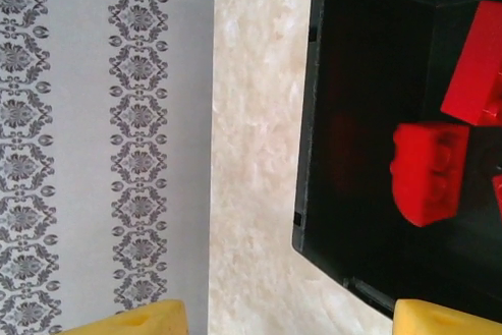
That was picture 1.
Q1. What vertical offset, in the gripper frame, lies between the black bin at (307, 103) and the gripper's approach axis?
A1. Jog 2 cm up.

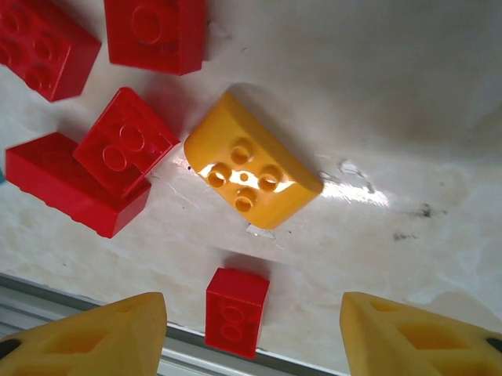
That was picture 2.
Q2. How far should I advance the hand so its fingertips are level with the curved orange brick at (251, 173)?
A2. 5 cm ahead.

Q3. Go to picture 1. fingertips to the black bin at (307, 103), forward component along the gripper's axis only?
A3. The black bin at (307, 103): 12 cm.

